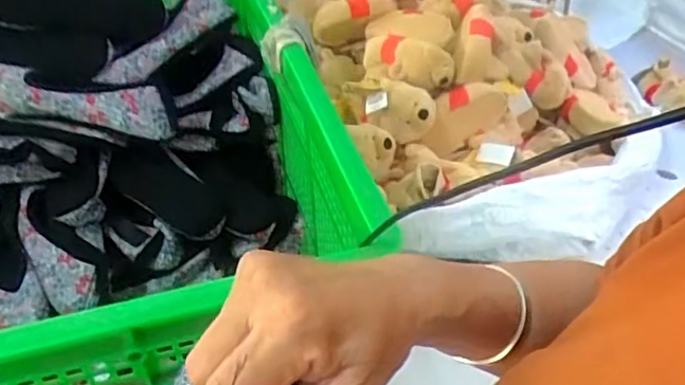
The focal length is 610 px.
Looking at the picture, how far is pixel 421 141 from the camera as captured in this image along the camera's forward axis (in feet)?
4.078

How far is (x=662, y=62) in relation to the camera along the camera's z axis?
5.333 ft

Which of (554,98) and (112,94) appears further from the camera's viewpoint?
(554,98)

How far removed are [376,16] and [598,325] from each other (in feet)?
4.267

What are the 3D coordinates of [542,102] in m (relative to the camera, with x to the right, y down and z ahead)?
(0.437, -0.198, 1.357)

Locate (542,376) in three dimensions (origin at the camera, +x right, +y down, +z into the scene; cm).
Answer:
(7.6, 7.0, 23.5)

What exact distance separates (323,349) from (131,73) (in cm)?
75.9

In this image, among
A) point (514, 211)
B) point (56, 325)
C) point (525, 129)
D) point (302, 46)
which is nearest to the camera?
point (56, 325)

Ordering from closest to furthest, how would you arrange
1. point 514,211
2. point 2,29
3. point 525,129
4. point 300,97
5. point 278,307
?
point 278,307 → point 300,97 → point 2,29 → point 514,211 → point 525,129

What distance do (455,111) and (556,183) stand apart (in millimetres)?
251

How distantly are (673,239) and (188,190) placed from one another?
2.202 feet

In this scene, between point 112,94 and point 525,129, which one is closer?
point 112,94

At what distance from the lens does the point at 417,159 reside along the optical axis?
3.970 feet

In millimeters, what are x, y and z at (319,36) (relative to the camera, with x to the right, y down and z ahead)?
(-58, -388, 1519)

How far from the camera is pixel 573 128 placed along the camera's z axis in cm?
137.1

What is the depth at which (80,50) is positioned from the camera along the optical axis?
894mm

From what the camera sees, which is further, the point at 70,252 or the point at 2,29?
the point at 2,29

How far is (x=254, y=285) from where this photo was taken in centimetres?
24.2

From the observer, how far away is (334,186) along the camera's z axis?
0.599 meters

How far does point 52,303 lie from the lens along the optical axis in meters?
0.712

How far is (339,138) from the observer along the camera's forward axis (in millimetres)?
582

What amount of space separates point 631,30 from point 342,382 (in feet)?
6.389

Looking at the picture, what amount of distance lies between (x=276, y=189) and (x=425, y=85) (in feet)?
1.417
